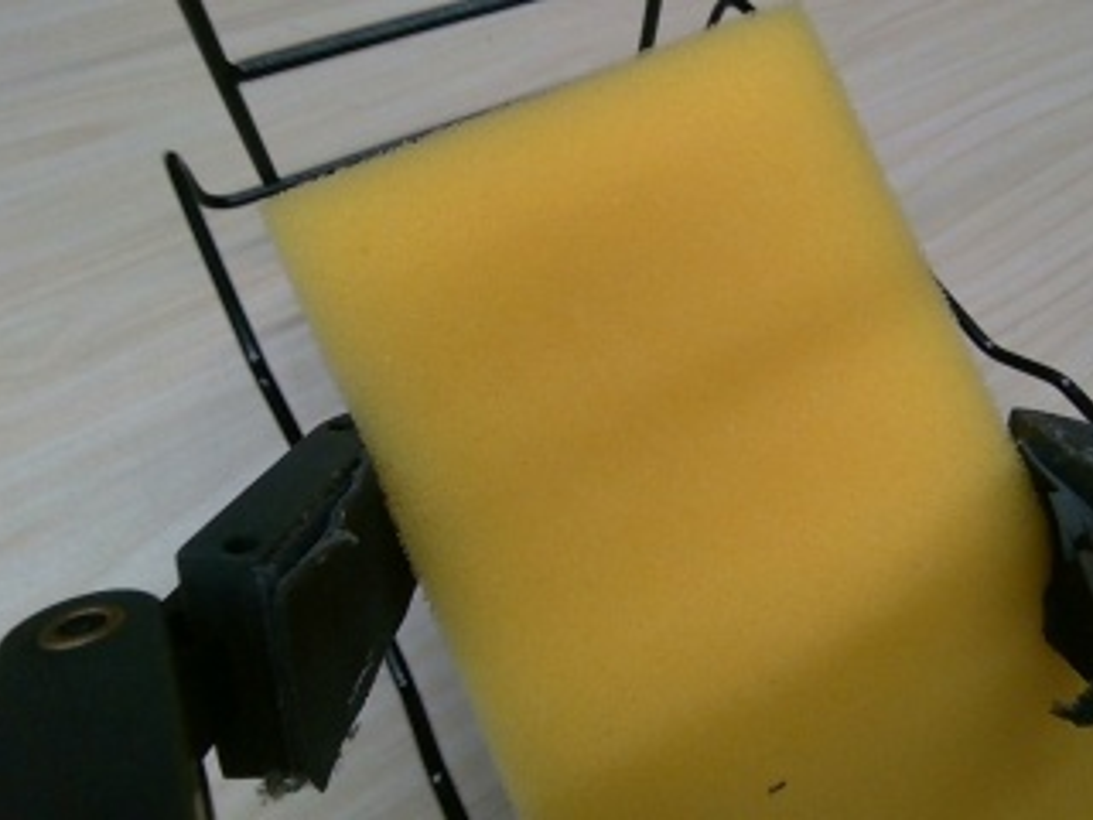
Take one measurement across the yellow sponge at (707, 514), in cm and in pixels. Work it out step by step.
Physical size ~ 6.5 cm
Edges: (441, 627), (985, 397)
Size in pixels = sqrt((985 - 441)**2 + (627 - 397)**2) = 591 px
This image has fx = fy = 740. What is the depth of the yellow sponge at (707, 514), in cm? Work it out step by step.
Depth = focal length * physical size / size in pixels = 740 * 6.5 / 591 = 8.1 cm
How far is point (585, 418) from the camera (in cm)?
7.8
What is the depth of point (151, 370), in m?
0.190
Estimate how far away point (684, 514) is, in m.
0.078
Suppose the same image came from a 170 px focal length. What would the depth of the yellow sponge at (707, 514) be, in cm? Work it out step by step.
Depth = focal length * physical size / size in pixels = 170 * 6.5 / 591 = 1.9 cm
